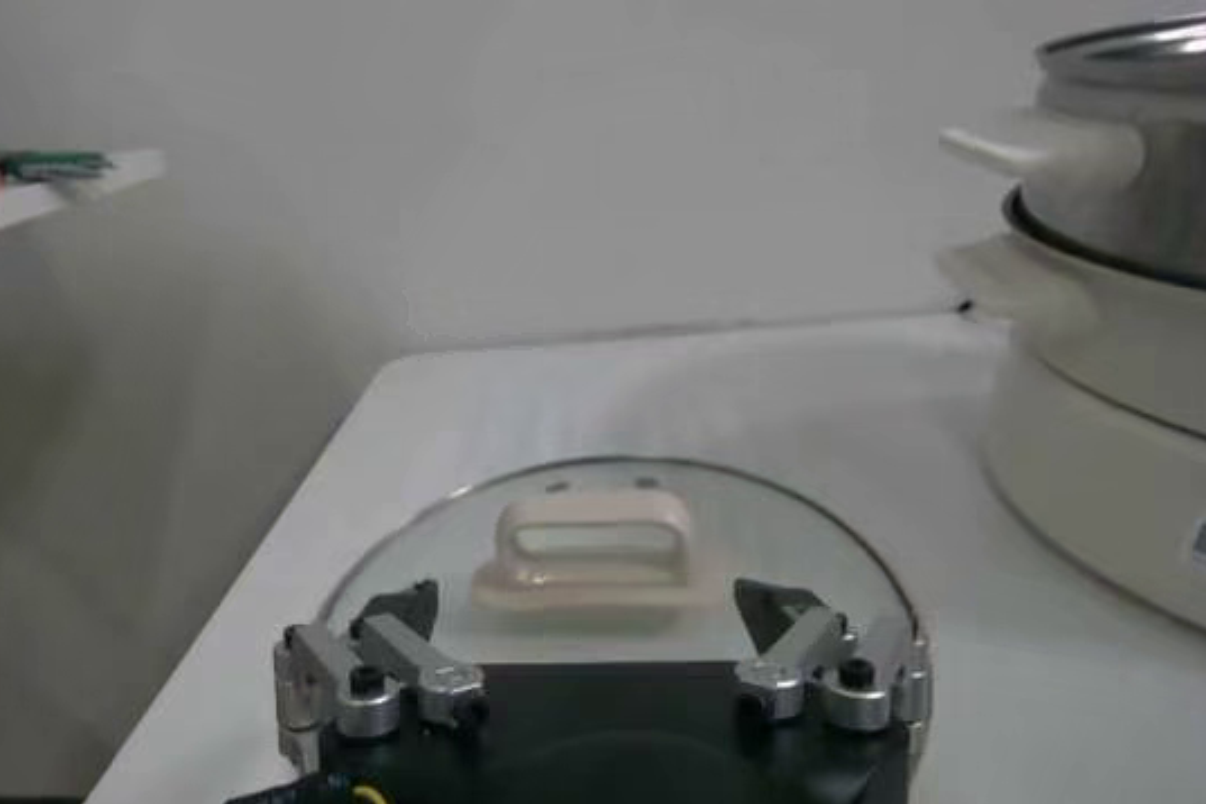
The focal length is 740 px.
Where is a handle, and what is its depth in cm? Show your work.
Pixel: (1045, 147)
Edges: (945, 130), (1142, 166)
Size in pixels = √((1142 - 945)² + (166 - 130)²) = 200 px
Real size ≈ 8.0 cm
Depth = focal length · real size / size in pixels = 740 · 8.0 / 200 = 29.6 cm
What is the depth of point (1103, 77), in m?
0.27
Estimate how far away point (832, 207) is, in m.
0.59
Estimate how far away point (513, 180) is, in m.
0.60
